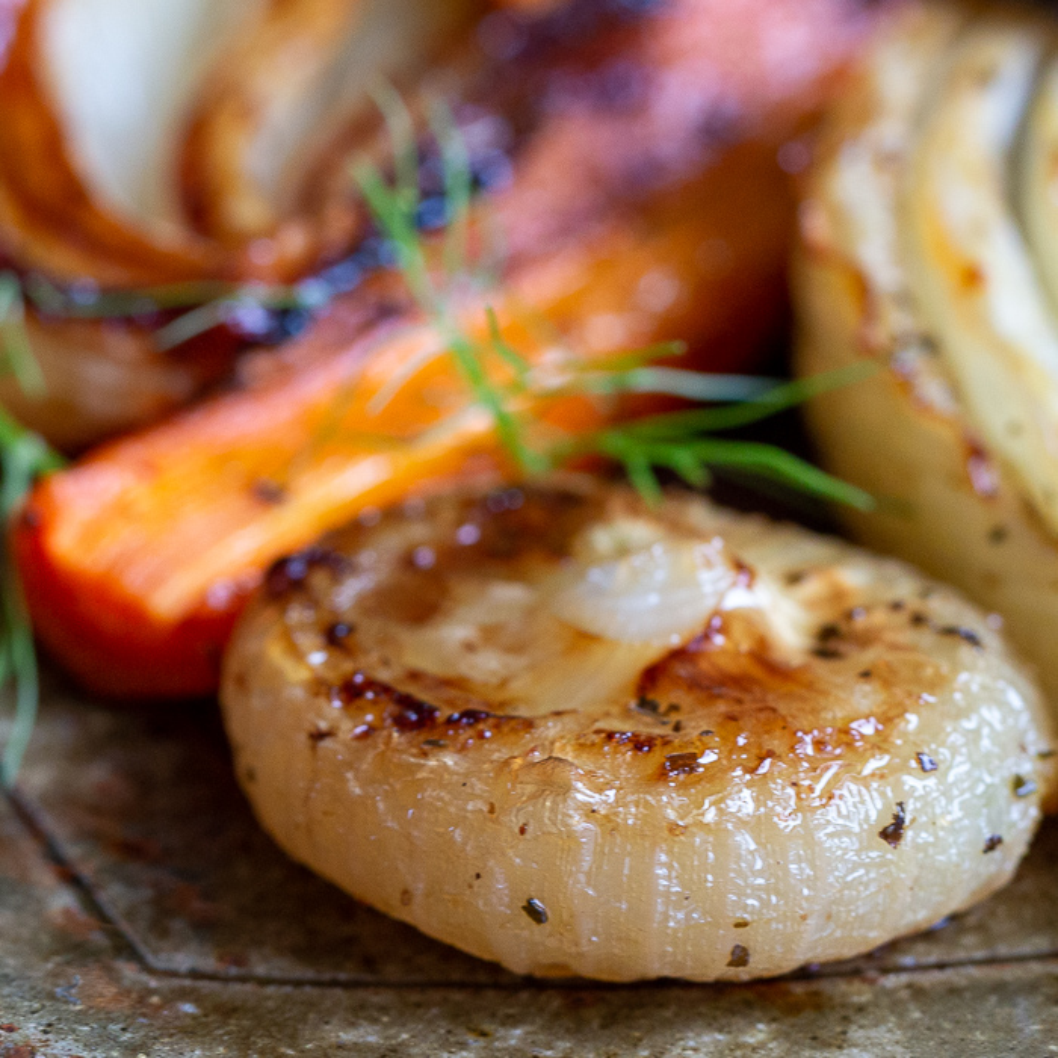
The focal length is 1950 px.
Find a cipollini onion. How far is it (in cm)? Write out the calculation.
Pixel: (634, 735)
Opposite edges: (222, 692), (1045, 783)
Size in pixels = √((1045 − 222)² + (783 − 692)²) = 828 px
Real size ≈ 4.4 cm
Depth = focal length × real size ÷ size in pixels = 1950 × 4.4 ÷ 828 = 10.4 cm
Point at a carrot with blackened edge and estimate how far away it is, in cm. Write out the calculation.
Pixel: (346, 455)
Opposite edges: (32, 612), (788, 201)
Size in pixels = √((788 − 32)² + (612 − 201)²) = 860 px
Real size ≈ 5.8 cm
Depth = focal length × real size ÷ size in pixels = 1950 × 5.8 ÷ 860 = 13.2 cm
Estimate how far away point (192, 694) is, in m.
0.125
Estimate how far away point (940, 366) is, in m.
0.121
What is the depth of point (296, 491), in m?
0.130
